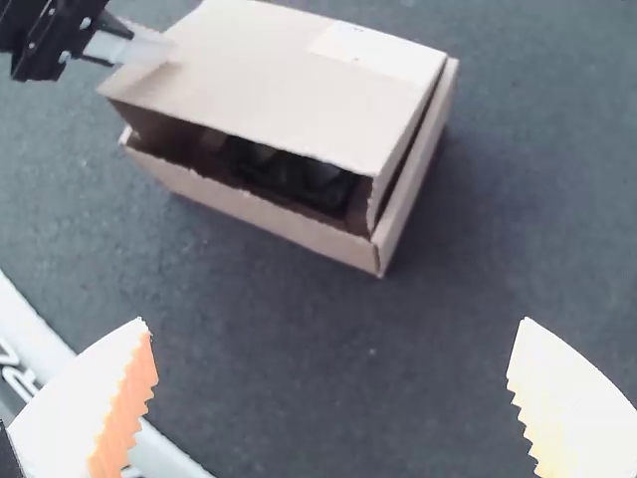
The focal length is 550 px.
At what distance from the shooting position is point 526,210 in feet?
1.201

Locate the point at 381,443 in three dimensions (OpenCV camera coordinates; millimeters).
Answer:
(37, 127, 341)

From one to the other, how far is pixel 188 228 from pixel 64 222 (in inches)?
4.59

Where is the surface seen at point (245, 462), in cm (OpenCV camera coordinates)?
(-5.5, 14.5, 34.7)

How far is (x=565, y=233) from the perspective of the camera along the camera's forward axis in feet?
1.178

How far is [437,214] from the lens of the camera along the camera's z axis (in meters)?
0.372

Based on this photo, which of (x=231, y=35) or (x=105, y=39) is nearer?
(x=105, y=39)

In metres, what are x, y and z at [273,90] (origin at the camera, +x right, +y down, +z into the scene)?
(-0.028, -0.086, 0.282)

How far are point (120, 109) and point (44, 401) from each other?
23.3 cm

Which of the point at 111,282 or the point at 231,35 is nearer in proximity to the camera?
the point at 231,35

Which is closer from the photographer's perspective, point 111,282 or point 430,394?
point 430,394

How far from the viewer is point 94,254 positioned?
1.293 ft

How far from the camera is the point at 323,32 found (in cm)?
31.3

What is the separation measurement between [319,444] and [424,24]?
1.088 feet

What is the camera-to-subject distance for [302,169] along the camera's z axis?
365mm

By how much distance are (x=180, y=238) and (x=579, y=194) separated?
296 mm

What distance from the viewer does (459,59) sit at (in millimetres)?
398

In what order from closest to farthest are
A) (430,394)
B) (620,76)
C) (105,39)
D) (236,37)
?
(105,39)
(236,37)
(430,394)
(620,76)

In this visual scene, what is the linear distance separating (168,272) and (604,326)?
1.041ft

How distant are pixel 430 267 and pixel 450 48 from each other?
0.179 metres

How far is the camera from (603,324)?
1.119 ft

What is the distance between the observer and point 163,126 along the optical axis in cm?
34.6

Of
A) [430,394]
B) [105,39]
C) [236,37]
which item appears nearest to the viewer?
[105,39]
